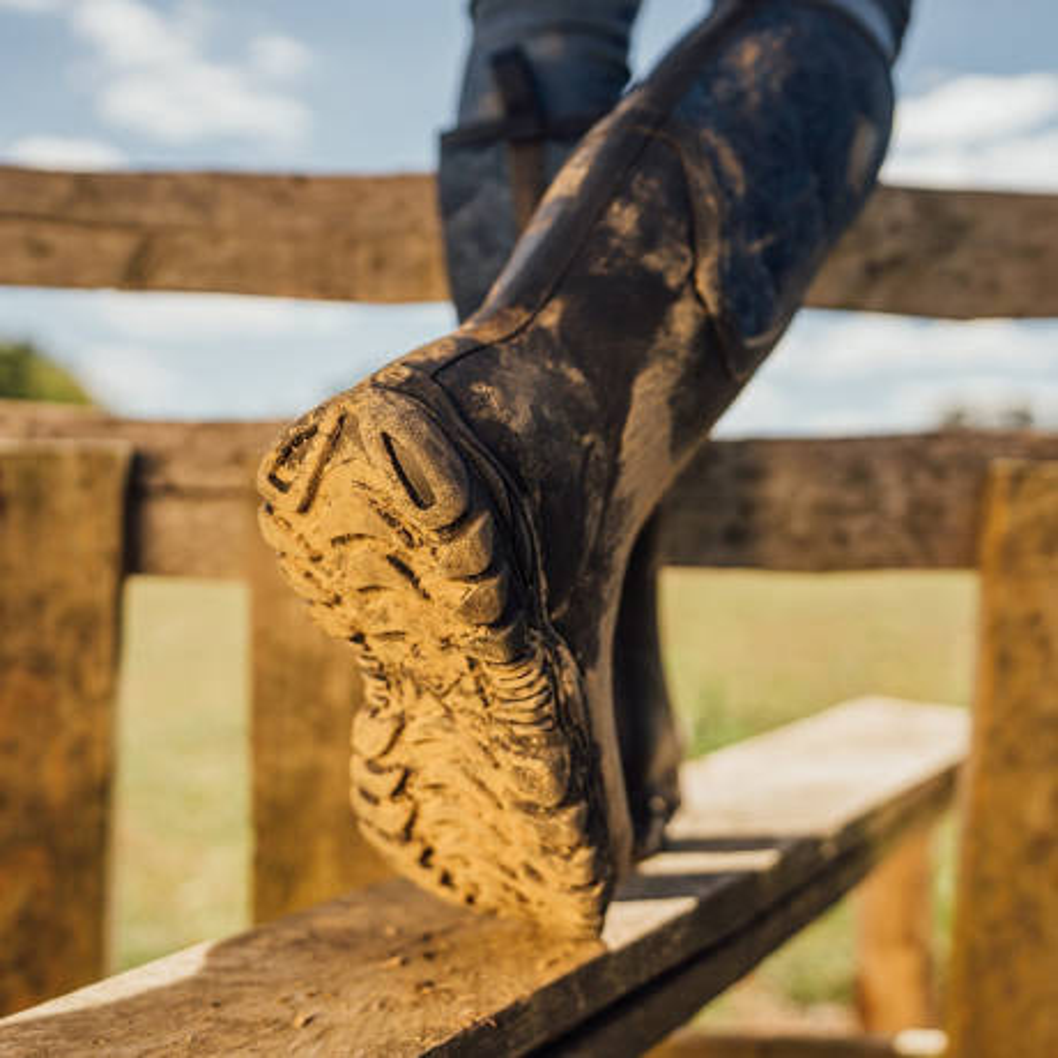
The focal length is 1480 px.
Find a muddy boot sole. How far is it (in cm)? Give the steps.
Pixel: (445, 661)
Endpoints: (339, 399), (555, 928)
Size in the image = √((555 - 339)² + (928 - 399)²) = 571 px
Actual size ≈ 23.1 cm
Distance = focal length × actual size / size in the image = 1480 × 23.1 / 571 = 59.9 cm
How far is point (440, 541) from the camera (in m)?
0.571
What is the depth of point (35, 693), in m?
0.953
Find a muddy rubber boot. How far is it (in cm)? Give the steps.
Pixel: (479, 249)
Endpoints: (507, 8), (652, 849)
Size in the image = √((652 - 507)² + (849 - 8)²) = 853 px
Actual size ≈ 44.5 cm
Distance = focal length × actual size / size in the image = 1480 × 44.5 / 853 = 77.2 cm
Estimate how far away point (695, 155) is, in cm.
66.1
